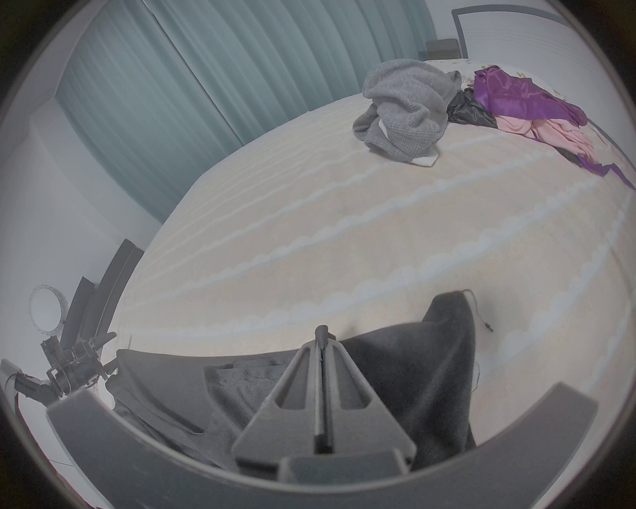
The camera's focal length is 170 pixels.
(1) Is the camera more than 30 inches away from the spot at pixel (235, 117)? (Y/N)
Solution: Y
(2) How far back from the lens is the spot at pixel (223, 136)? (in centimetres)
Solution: 110.0
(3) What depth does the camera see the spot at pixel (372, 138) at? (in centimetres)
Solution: 20.5
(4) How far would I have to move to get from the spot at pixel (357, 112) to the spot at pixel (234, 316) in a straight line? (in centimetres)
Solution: 58.8
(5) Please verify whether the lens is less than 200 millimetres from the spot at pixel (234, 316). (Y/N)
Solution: Y
